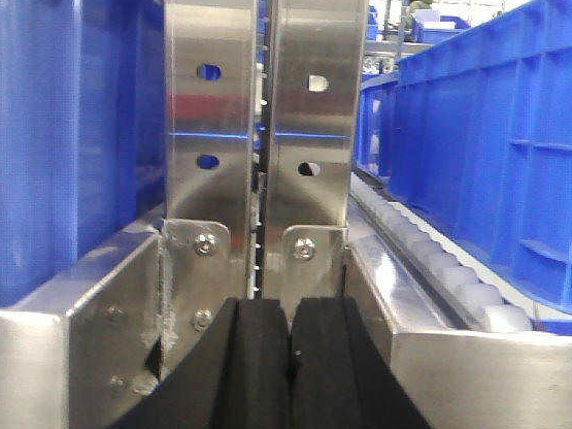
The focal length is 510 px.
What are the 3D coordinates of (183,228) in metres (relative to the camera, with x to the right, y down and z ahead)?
(-0.053, 0.007, 0.263)

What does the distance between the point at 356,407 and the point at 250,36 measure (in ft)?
0.79

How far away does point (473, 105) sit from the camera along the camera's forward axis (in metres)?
0.35

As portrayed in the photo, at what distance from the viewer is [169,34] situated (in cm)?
24.1

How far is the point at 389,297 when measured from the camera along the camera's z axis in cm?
24.3

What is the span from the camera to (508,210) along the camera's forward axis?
29.9cm

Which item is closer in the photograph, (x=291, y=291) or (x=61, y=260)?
(x=61, y=260)

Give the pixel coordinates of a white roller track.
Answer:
(447, 272)

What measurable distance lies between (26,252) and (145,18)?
0.18m

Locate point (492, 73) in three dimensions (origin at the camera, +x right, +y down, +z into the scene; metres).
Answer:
(0.134, -0.091, 0.328)

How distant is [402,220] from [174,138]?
1.012ft

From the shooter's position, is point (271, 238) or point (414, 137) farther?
point (414, 137)

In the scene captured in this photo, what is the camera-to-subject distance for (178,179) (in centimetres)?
24.3

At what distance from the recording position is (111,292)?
233mm

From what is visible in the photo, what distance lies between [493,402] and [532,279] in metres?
0.11

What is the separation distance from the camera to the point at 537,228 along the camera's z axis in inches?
10.70

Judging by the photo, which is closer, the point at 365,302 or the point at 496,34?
the point at 365,302

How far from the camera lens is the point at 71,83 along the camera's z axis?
0.23 meters
